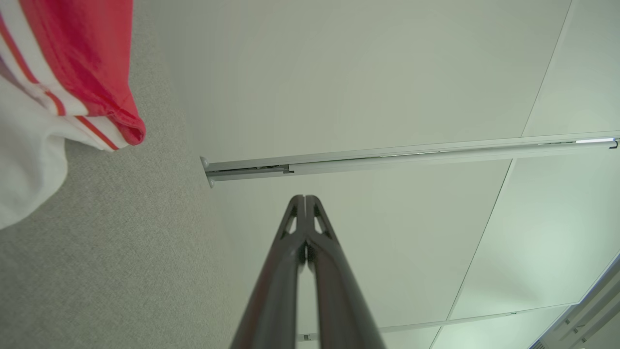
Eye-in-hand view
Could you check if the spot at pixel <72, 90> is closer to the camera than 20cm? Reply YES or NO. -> YES.
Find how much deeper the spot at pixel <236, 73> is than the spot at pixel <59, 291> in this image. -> 46.9cm.
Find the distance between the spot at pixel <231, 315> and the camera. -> 41.8cm.
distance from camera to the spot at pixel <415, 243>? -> 94.9cm.
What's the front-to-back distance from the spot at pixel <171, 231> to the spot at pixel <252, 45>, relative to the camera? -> 31.2cm.
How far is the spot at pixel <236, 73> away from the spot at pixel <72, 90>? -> 53.7cm.
